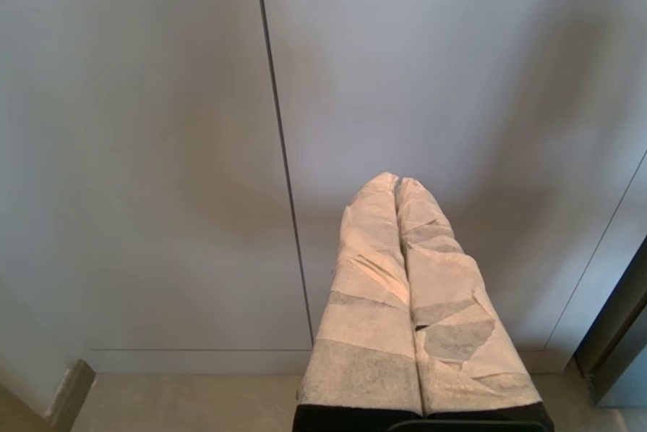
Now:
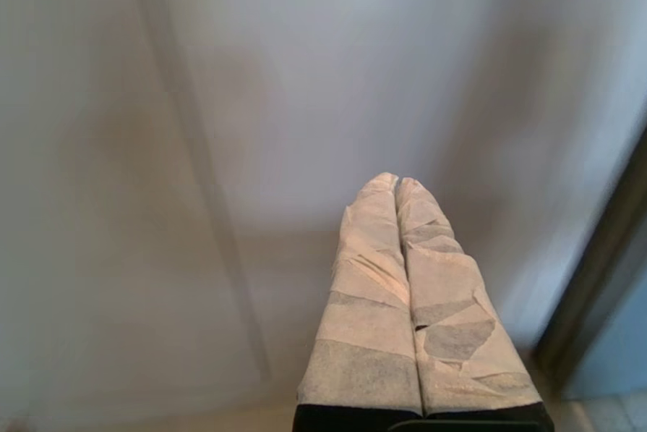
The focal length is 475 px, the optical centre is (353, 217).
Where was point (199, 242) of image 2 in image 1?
[262, 207]
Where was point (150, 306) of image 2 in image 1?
[211, 265]
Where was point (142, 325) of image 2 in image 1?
[201, 282]
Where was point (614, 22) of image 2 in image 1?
out of view
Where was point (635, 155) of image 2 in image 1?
out of view
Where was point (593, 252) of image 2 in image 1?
out of view
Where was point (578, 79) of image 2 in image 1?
out of view
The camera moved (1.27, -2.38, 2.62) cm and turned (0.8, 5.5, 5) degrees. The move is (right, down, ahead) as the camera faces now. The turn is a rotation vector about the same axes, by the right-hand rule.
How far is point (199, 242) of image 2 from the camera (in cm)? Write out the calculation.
Match in image 1: (262, 207)
Lens distortion: small
With the camera's turn undone = (262, 207) rotated by (-0.8, -5.5, -5) degrees = (214, 224)
Disparity in y = 224 − 242 = -18 px
Pixels from centre = 224 − 217 = 7 px
Depth = (focal length × move down − pixels from centre × move ahead) ÷ disparity = (475 × (-2.38) − 7 × 2.62) ÷ (-18) = (-1130.5 − 18.34) ÷ (-18) = -1148.84 ÷ (-18) = 63.8 cm
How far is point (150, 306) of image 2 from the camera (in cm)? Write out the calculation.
Match in image 1: (211, 265)
Lens distortion: small
With the camera's turn undone = (211, 265) rotated by (-0.8, -5.5, -5) degrees = (165, 288)
Disparity in y = 288 − 306 = -18 px
Pixels from centre = 288 − 217 = 71 px
Depth = (focal length × move down − pixels from centre × move ahead) ÷ disparity = (475 × (-2.38) − 71 × 2.62) ÷ (-18) = (-1130.5 − 186.02) ÷ (-18) = -1316.52 ÷ (-18) = 73.1 cm
